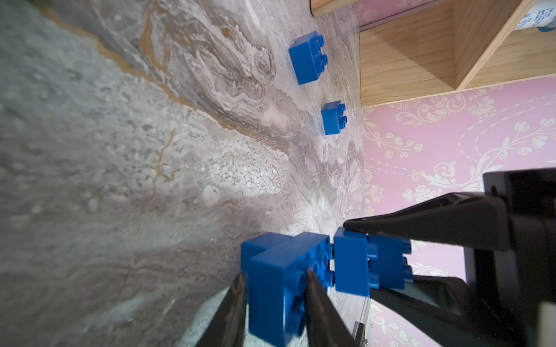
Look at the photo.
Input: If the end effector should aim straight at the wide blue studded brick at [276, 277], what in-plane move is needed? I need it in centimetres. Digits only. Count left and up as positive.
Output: +0.0, +1.2
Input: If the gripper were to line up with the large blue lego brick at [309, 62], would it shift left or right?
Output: right
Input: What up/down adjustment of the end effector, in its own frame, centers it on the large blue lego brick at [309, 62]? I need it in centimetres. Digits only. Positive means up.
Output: +9.0
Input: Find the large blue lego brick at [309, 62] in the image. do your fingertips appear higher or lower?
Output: lower
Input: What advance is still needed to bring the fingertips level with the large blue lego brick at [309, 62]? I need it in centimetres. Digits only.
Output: 13.4
